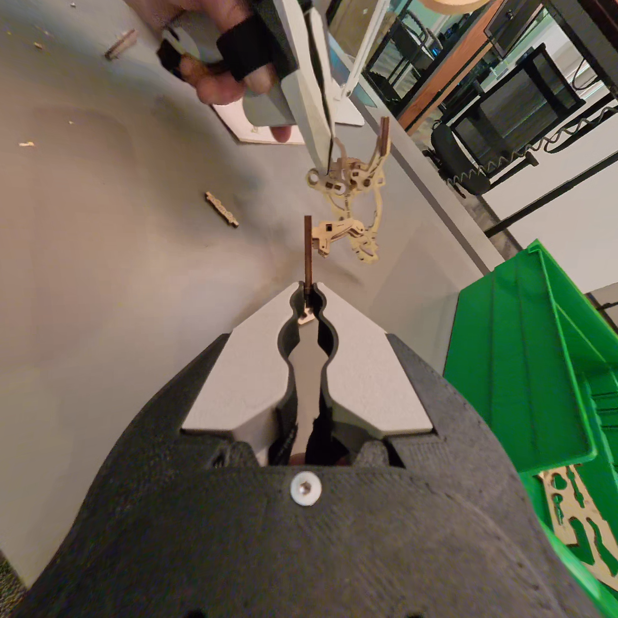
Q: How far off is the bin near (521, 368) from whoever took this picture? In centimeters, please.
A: 19
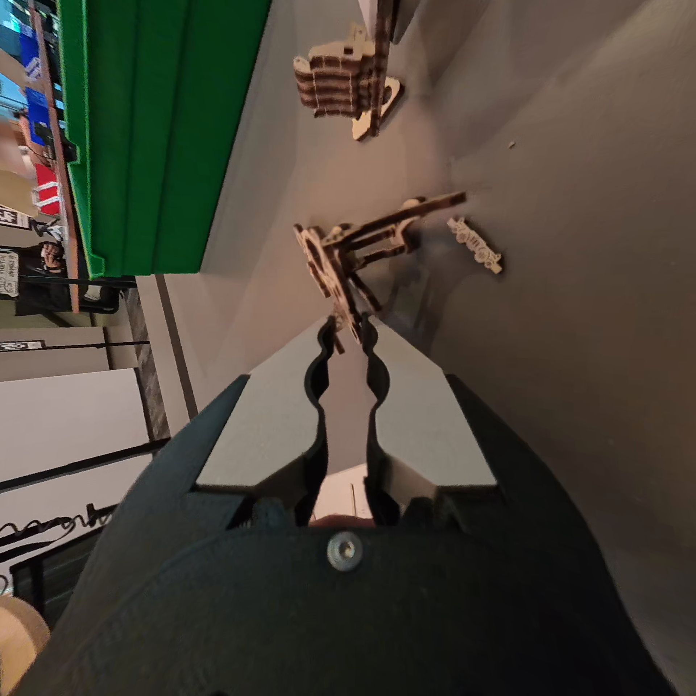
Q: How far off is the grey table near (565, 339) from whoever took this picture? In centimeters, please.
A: 10
